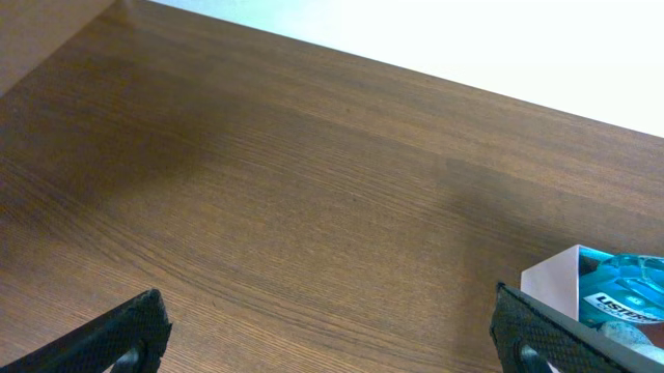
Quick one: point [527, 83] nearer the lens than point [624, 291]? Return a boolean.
False

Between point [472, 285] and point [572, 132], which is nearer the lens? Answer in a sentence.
That's point [472, 285].

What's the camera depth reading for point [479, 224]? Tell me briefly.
Roughly 40.8 centimeters from the viewpoint.

